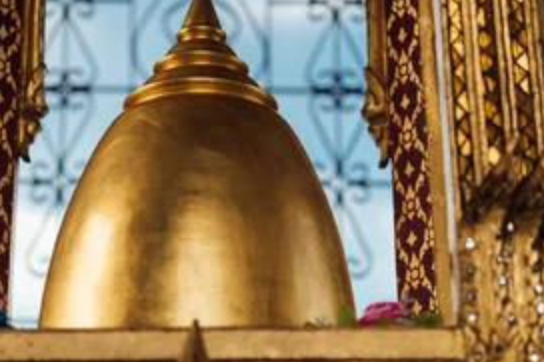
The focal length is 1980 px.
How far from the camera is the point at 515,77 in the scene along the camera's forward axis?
2381 mm

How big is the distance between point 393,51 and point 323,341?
1.18 meters

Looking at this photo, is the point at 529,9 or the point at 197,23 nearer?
the point at 529,9

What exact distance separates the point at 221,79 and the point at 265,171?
9.8 inches

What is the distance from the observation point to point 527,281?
2.24 meters

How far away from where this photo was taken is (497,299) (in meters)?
2.22

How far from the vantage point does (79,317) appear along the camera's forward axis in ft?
8.68

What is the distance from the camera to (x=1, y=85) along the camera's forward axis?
323 cm

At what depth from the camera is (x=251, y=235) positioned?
2.67m

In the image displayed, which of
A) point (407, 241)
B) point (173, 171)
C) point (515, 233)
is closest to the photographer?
point (515, 233)

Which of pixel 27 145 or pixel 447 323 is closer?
pixel 447 323

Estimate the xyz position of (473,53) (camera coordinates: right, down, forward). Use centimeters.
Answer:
(24, -15, 239)

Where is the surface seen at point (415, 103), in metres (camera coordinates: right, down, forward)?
(0.23, -0.12, 3.17)

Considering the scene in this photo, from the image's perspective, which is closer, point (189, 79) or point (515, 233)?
point (515, 233)

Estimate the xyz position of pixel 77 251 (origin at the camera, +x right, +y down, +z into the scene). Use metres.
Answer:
(-0.27, 0.10, 2.71)

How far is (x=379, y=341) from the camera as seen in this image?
2.18 metres

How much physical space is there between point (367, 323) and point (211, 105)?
1.97ft

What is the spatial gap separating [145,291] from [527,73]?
1.94 ft

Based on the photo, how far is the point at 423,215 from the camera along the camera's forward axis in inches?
126

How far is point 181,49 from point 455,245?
2.85ft

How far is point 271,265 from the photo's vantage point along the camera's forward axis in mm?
2664

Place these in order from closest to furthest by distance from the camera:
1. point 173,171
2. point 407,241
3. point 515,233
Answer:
point 515,233, point 173,171, point 407,241

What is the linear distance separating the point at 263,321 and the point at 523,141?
0.47m
